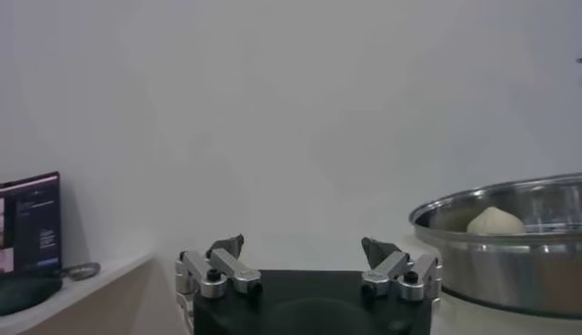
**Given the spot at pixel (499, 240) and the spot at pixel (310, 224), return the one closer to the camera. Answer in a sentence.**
Weighing the spot at pixel (499, 240) against the spot at pixel (310, 224) for camera distance, the nearer is the spot at pixel (499, 240).

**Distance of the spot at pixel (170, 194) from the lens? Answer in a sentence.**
The distance between the lens and the spot at pixel (170, 194) is 78.0 cm.

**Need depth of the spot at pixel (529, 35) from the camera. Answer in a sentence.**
The distance from the camera to the spot at pixel (529, 35) is 66.6 cm.

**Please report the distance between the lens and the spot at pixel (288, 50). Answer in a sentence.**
The spot at pixel (288, 50) lies at roughly 73.9 cm from the camera.

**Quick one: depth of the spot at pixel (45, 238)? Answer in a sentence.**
The camera sees the spot at pixel (45, 238) at a depth of 76.6 cm.

